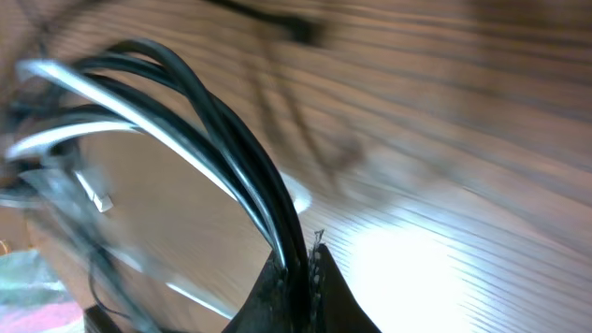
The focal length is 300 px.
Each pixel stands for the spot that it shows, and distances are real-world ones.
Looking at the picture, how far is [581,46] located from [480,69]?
3.5 centimetres

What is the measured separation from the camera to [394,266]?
0.188 metres

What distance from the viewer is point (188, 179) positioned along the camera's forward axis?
0.973 feet

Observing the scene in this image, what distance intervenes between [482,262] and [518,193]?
41 mm

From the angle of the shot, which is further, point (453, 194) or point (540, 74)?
point (453, 194)

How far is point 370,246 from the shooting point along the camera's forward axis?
0.639 feet

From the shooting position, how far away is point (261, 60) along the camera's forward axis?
0.219 m

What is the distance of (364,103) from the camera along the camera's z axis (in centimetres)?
18.0

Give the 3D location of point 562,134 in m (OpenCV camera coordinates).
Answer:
(0.116, -0.014, 0.131)

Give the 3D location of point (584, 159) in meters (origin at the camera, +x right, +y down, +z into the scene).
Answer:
(0.122, -0.003, 0.129)

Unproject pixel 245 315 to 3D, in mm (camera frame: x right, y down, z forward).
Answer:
(-10, 31, 62)

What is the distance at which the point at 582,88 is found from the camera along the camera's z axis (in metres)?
0.125

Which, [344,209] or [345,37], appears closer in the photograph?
[345,37]

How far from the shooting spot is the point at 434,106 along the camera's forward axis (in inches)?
6.24

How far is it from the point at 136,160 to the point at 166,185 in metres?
0.061

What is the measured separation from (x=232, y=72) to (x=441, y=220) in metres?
0.181

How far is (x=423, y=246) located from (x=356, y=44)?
123 millimetres

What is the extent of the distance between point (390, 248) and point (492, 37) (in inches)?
4.89

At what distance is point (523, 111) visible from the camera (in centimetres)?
13.8

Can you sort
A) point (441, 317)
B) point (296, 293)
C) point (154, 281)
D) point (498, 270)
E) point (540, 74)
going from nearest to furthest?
point (296, 293) < point (540, 74) < point (498, 270) < point (441, 317) < point (154, 281)

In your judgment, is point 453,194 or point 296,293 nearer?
point 296,293

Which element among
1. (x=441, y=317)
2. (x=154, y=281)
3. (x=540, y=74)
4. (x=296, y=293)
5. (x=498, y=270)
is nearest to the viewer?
(x=296, y=293)

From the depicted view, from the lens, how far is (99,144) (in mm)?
400
